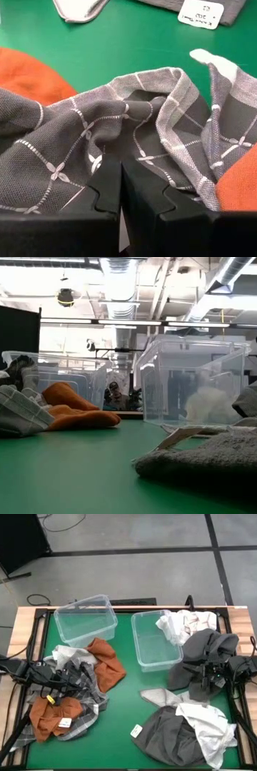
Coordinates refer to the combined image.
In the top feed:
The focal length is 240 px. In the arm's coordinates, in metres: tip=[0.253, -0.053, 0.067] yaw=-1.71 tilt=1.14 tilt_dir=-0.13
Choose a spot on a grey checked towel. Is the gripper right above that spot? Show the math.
Grey checked towel: at (78, 160)
Spot straight below the gripper: (113, 226)
Offset right in the picture ~ -0.021 m
Offset up in the picture ~ 0.017 m
Picture right, in the arm's axes = (cos(yaw), sin(yaw)) = (cos(-1.71), sin(-1.71)) = (-0.139, -0.990)
Picture up, in the arm's axes = (-sin(yaw), cos(yaw)) = (0.990, -0.139)
Move = offset right * picture right + offset up * picture up = -0.021 * (-0.139, -0.990) + 0.017 * (0.990, -0.139) = (0.020, 0.018) m
Target = tip + move = (0.253, -0.053) + (0.020, 0.018) = (0.273, -0.035) m
Distance to move = sqrt(0.020**2 + 0.018**2) = 0.027 m
Lined up (within 0.02 m)? 0.027 >= 0.02, so no
